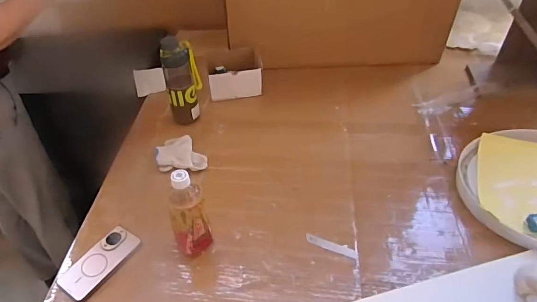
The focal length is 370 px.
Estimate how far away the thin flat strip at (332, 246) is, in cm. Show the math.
Endpoints: (306, 237), (358, 255)
Actual size ~ 10.3 cm
Size in the image = sqrt((358 - 306)**2 + (255 - 237)**2) = 55 px
Distance from the camera = focal length * actual size / size in the image = 370 * 10.3 / 55 = 69.3 cm
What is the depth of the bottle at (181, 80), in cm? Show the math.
Endpoints: (172, 35), (192, 123)
Actual size ~ 22.8 cm
Size in the image = sqrt((192 - 172)**2 + (123 - 35)**2) = 90 px
Distance from the camera = focal length * actual size / size in the image = 370 * 22.8 / 90 = 93.7 cm
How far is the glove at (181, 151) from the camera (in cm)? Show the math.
Endpoints: (154, 157), (206, 157)
Actual size ~ 12.5 cm
Size in the image = 206 - 154 = 52 px
Distance from the camera = focal length * actual size / size in the image = 370 * 12.5 / 52 = 88.9 cm
